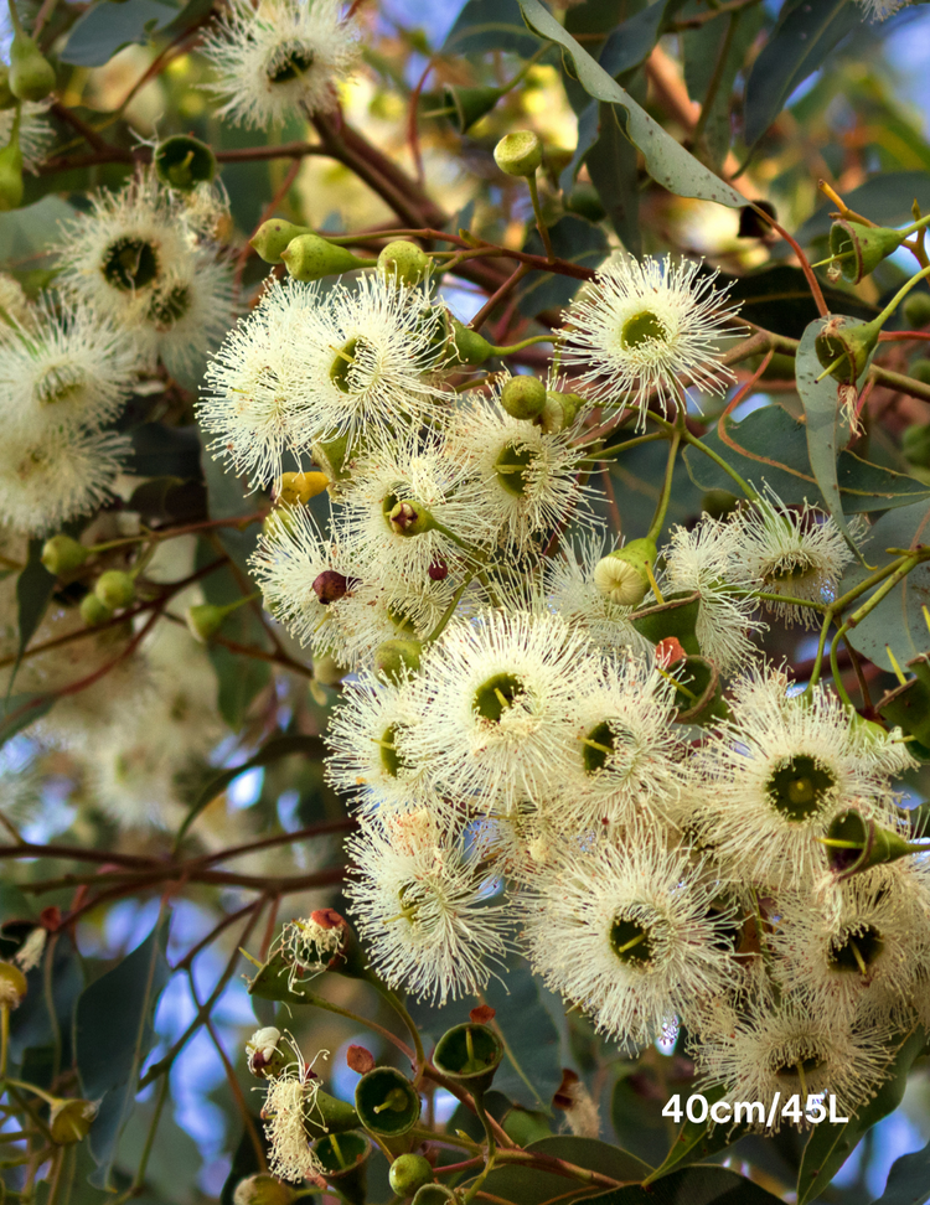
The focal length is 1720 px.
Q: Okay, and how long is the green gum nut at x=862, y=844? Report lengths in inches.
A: Maybe 0.6 in.
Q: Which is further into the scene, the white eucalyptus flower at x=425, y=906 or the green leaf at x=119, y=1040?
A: The green leaf is further.
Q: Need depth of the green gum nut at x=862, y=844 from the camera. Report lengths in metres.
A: About 0.258 m.
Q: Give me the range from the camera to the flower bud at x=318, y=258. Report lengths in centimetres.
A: That's 31.7 cm.
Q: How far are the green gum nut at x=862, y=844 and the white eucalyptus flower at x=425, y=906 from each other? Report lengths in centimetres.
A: It comes to 8.2 cm.
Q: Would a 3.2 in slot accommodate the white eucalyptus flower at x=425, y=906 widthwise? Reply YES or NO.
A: YES
